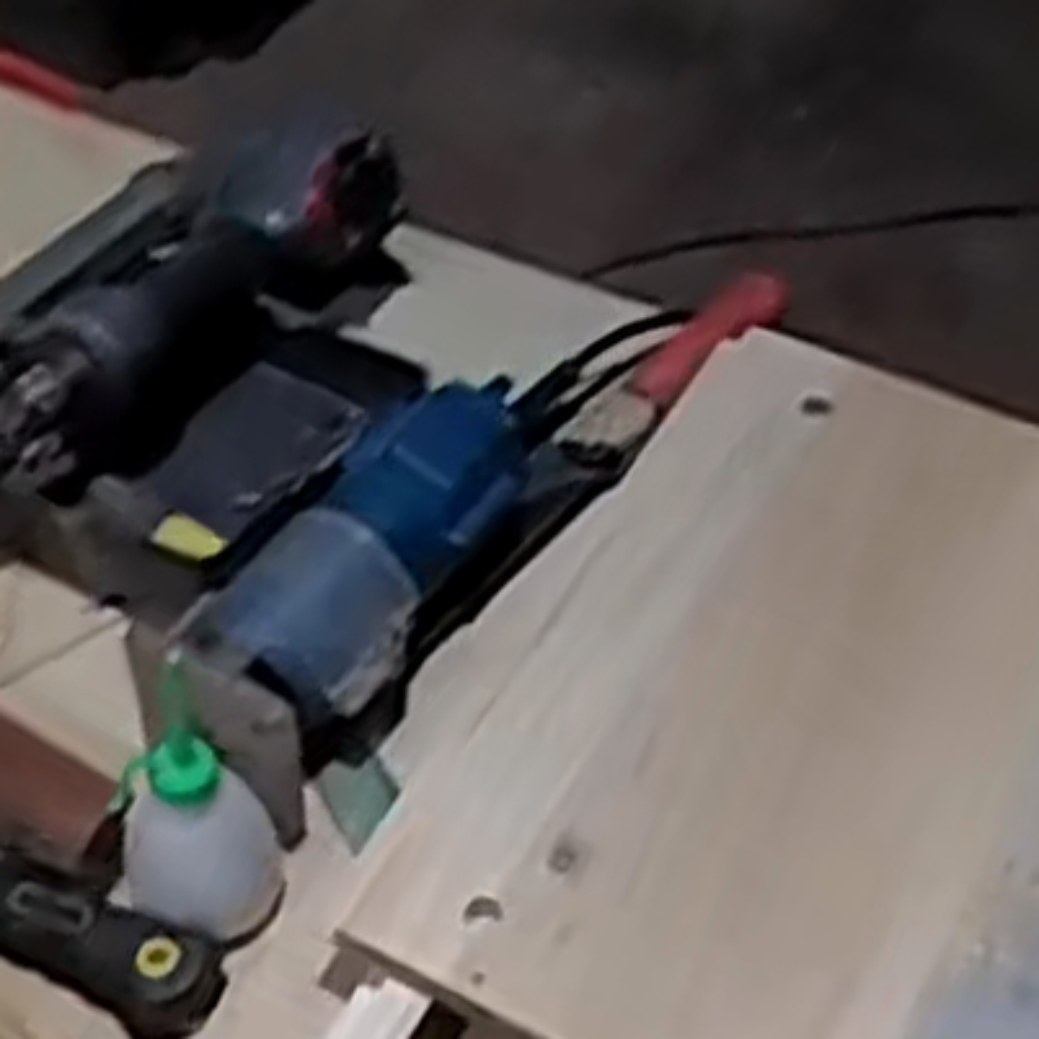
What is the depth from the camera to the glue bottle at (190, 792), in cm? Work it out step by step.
Opposite edges: (185, 679), (172, 926)
True span parallel to the image plane ~ 10.0 cm
Apparent span = sqrt((185 - 172)**2 + (926 - 679)**2) = 247 px
Focal length ~ 1960 px
Depth = focal length * true span / apparent span = 1960 * 10.0 / 247 = 79.4 cm
